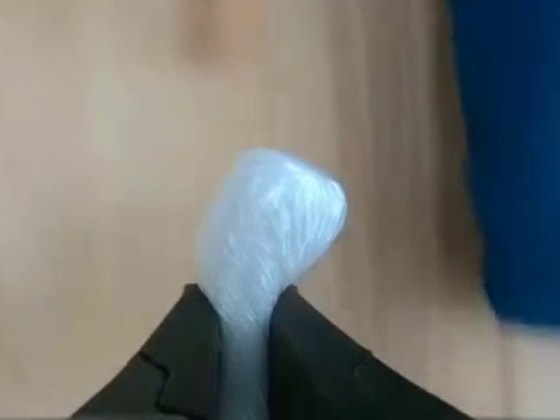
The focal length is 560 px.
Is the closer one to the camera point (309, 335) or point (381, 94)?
point (309, 335)

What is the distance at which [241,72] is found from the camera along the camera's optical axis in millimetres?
152

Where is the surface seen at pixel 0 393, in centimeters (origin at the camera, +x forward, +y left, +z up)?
(12.9, 7.0, -4.6)

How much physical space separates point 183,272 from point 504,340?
94 millimetres

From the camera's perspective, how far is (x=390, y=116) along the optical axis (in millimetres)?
164

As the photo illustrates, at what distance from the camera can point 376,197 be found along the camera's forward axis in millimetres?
161

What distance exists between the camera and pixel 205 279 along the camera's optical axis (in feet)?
0.35

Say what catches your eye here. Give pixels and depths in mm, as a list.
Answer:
- small white soft roll (267,226): 110 mm

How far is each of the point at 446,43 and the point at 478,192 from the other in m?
0.05

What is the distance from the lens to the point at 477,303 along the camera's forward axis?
0.548 feet

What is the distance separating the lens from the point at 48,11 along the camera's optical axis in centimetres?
13.8

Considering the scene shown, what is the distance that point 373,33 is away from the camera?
164 millimetres

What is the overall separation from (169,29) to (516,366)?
0.14 metres

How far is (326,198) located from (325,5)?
0.233 feet

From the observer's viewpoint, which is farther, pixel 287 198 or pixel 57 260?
pixel 57 260

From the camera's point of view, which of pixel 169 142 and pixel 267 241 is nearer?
pixel 267 241

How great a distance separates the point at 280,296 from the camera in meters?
0.10

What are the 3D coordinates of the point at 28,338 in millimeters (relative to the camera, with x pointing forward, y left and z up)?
(131, 63, -33)
